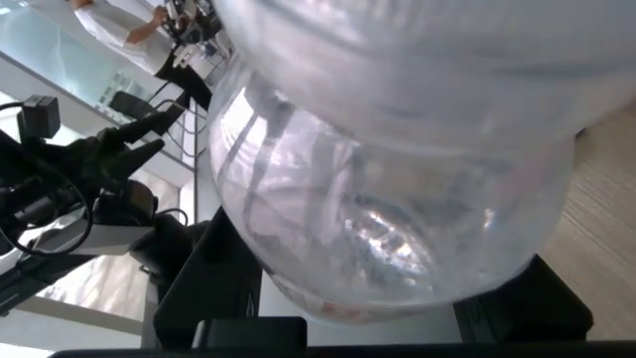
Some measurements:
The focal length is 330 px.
Need depth of the surface at (184, 156) from the camera. No need to be exact.
3.42 m
How far is the surface at (607, 135) away from the surface at (84, 196)? No need to be exact.
0.64 m
how far the surface at (184, 156) from the surface at (65, 221)
No need to be exact.
3.20 m
How far does the surface at (84, 196) lie from the point of view of this shot? No need to be exact.
0.41 m
what depth is the surface at (108, 216) at
No need to be exact.
0.43 m
Distance, the surface at (20, 170) to the surface at (108, 216)? No need to be exact.
0.11 m
